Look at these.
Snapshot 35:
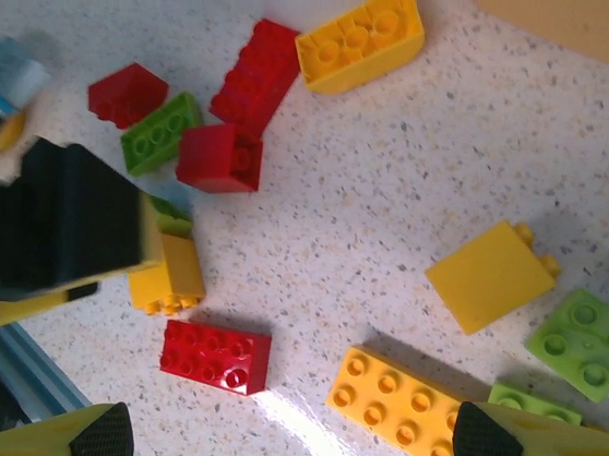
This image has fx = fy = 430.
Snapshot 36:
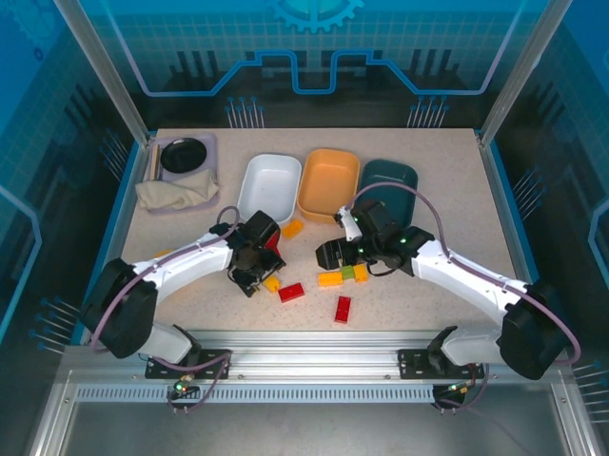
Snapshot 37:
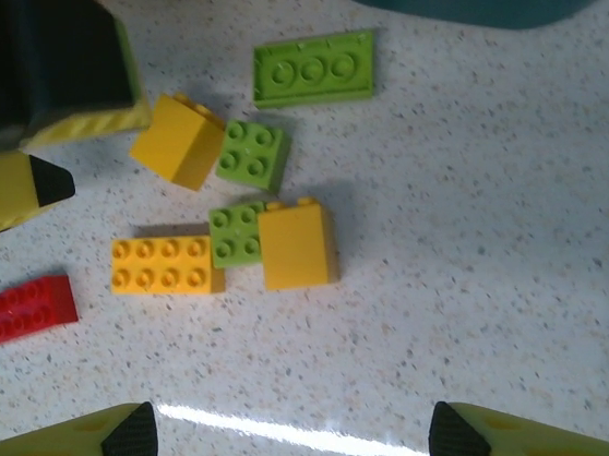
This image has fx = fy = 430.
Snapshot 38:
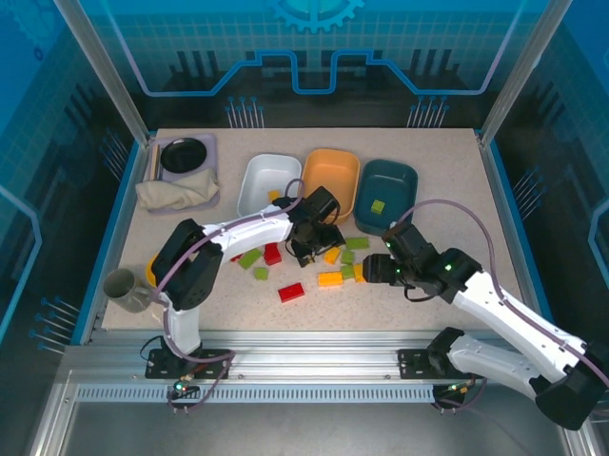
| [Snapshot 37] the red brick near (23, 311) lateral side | Left |
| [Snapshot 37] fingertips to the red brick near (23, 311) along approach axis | 15.6 centimetres |
